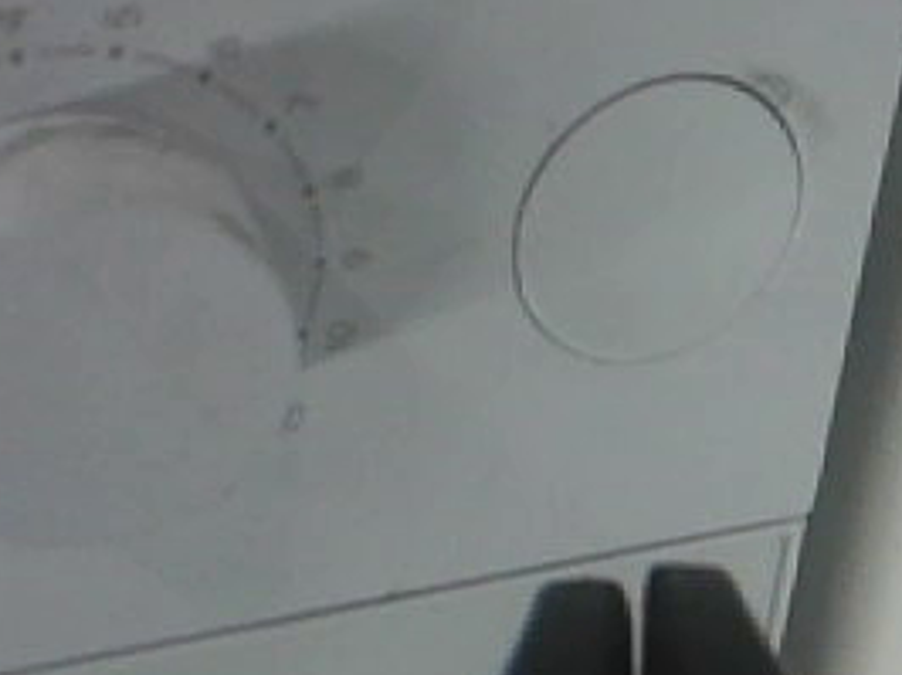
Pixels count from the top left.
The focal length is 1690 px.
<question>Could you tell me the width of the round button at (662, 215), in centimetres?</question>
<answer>I'd say 3.4 centimetres.</answer>
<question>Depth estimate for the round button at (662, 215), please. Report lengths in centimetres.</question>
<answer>18.0 centimetres, roughly.</answer>
